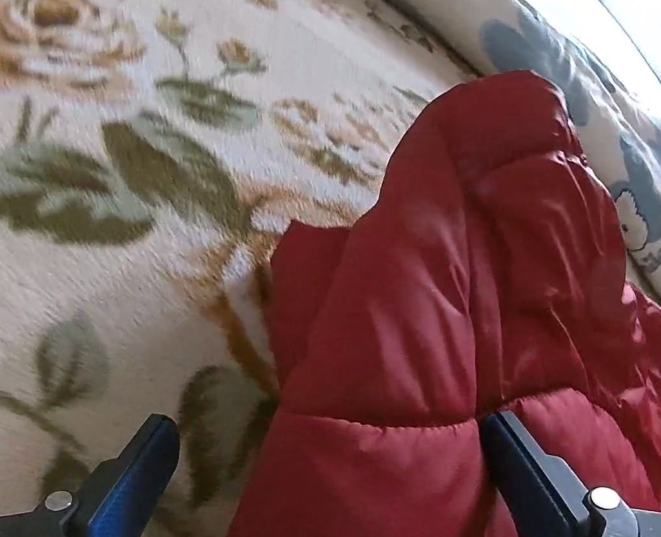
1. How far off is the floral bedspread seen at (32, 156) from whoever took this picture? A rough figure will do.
12 centimetres.
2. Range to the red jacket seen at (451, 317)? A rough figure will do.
11 centimetres.
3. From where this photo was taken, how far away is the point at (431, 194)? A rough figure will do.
12 centimetres.
